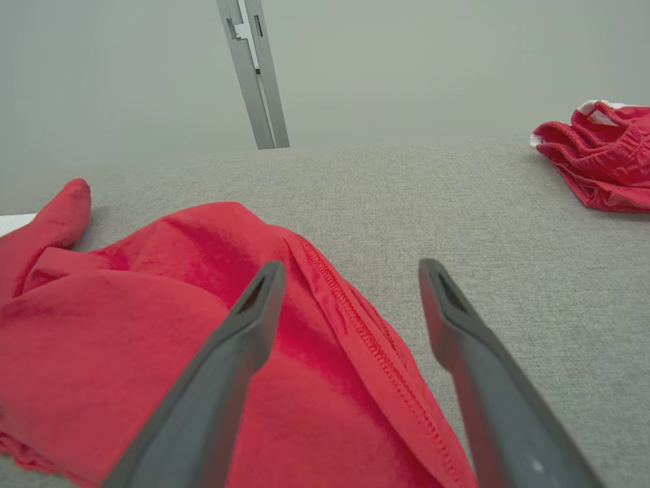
1. The surface at (521,296) is how far from the surface at (83,38) in centimeters?
89.0
2. Check whether the distance from the camera to the surface at (494,198) exceeds 22 cm. (yes/no)
yes
3. Please report the distance between the lens and the surface at (349,271). (in centimeters)
23.5
4. Say the depth of the surface at (235,375). (in centimeters)
7.3
